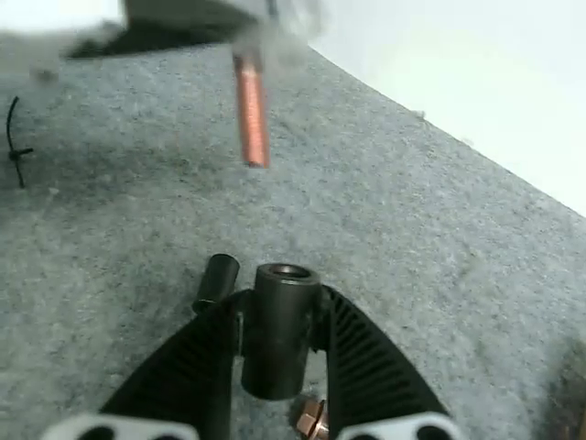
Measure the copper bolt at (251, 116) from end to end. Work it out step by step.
Physical size ≈ 3.4 cm
Opposite edges: (247, 57), (256, 166)
Size in the image = √((256 - 247)² + (166 - 57)²) = 109 px
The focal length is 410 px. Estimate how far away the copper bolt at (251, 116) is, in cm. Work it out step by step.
Depth = focal length × physical size / size in the image = 410 × 3.4 / 109 = 12.8 cm
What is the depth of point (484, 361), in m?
0.240
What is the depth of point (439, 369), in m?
0.228
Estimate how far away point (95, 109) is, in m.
0.318
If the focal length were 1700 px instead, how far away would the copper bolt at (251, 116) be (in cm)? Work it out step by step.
Depth = focal length × physical size / size in the image = 1700 × 3.4 / 109 = 53.0 cm
